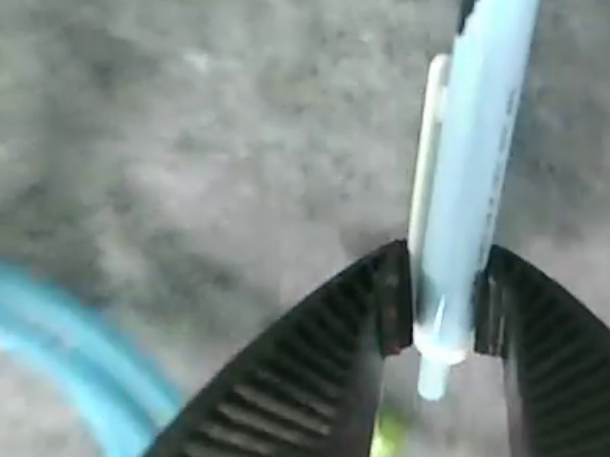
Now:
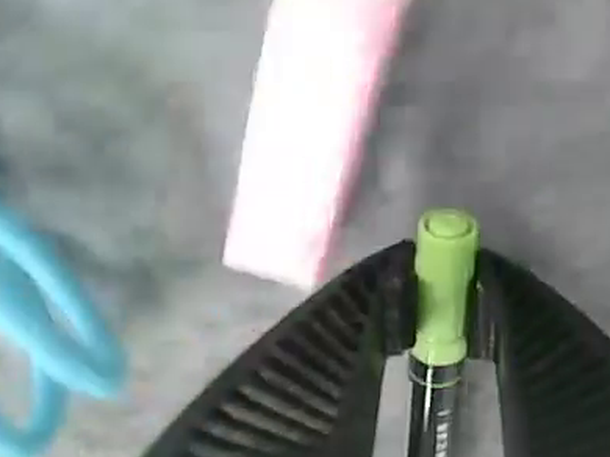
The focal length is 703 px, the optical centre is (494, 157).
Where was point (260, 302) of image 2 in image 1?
hidden
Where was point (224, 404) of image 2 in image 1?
on the gripper
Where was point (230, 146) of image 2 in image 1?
hidden
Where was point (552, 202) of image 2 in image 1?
hidden
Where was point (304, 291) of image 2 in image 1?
hidden
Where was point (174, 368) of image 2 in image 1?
out of view
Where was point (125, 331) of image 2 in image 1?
hidden
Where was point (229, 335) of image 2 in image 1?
hidden
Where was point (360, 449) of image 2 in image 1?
on the gripper
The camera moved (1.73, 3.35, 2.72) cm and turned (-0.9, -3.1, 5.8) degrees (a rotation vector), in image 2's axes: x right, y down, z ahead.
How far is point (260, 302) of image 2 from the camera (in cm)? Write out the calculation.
Same point in image 1: hidden, so can't triangulate
Estimated depth ≈ 13.6 cm
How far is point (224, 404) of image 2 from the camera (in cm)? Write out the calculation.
Same point in image 1: it moves with the camera, so can't triangulate
Estimated depth ≈ 8.7 cm
